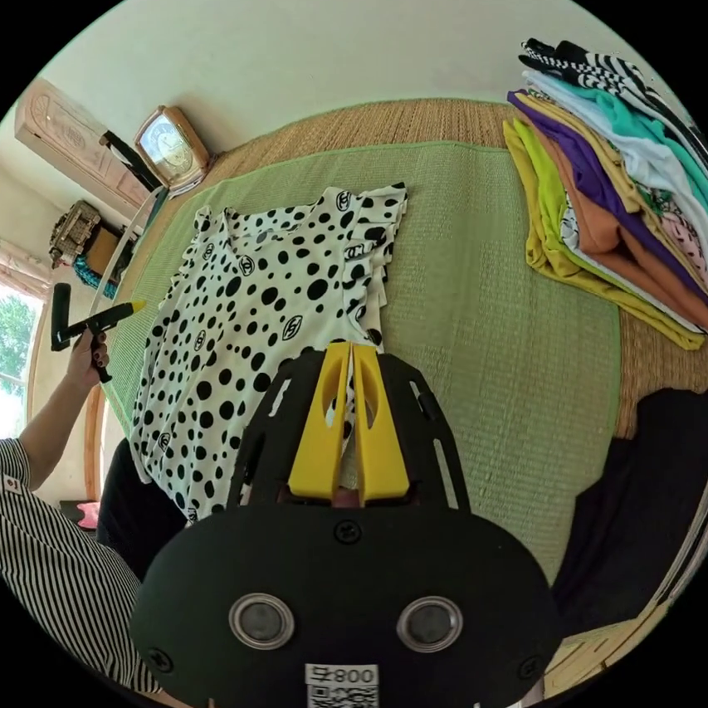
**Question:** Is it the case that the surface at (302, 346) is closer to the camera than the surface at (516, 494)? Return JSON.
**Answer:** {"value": false}

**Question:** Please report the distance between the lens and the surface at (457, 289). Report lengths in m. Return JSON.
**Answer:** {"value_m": 0.210}

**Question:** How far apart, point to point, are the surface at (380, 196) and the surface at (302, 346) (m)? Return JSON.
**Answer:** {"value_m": 0.212}

